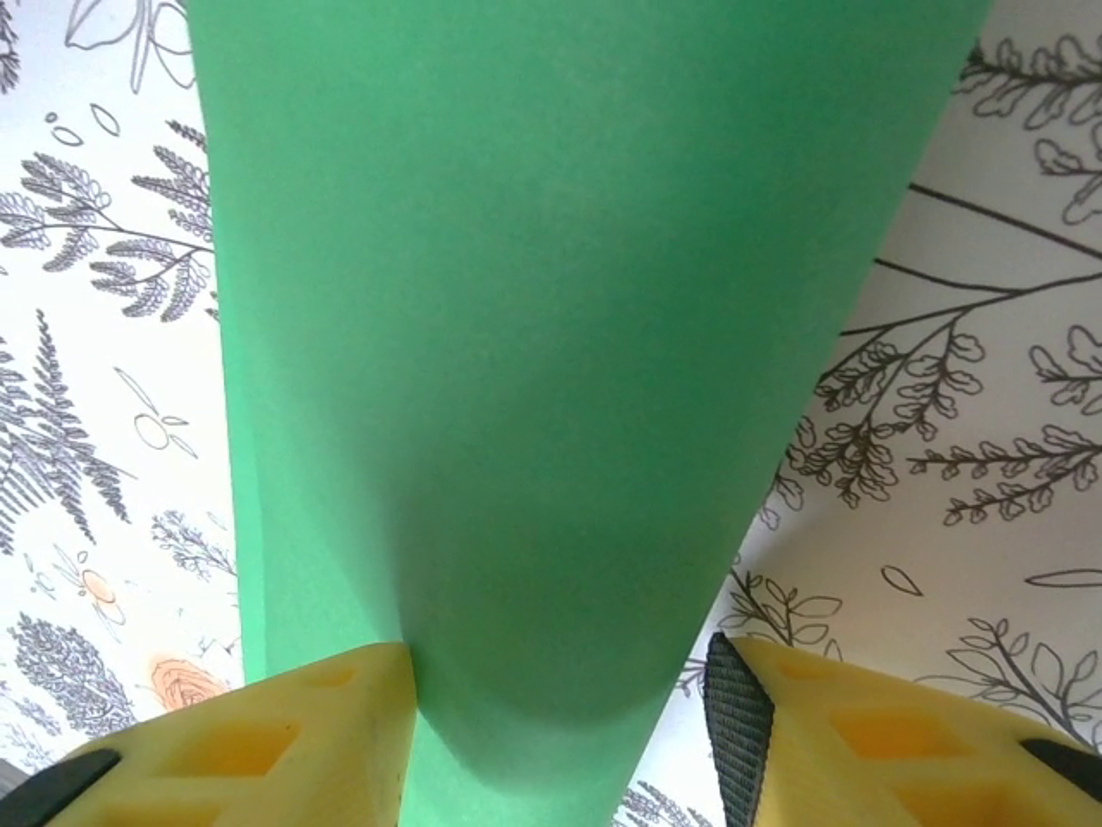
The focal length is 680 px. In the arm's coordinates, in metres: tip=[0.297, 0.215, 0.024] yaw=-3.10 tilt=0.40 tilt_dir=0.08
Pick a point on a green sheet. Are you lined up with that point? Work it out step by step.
Green sheet: at (544, 248)
Going straight down, the gripper lands at: (565, 666)
Error right in the picture ≈ -0.003 m
Error up in the picture ≈ 0.057 m
Picture right, in the arm's axes = (cos(yaw), sin(yaw)) = (cos(-3.10), sin(-3.10)) = (-0.999, -0.042)
Picture up, in the arm's axes = (-sin(yaw), cos(yaw)) = (0.042, -0.999)
Move = error right * picture right + error up * picture up = -0.003 * (-0.999, -0.042) + 0.057 * (0.042, -0.999) = (0.005, -0.057) m
Goal = tip + move = (0.297, 0.215) + (0.005, -0.057) = (0.302, 0.158) m
Length of the move = sqrt(0.005^2 + (-0.057)^2) = 0.057 m
Lined up (within 0.02 m)? 0.057 >= 0.02, so no
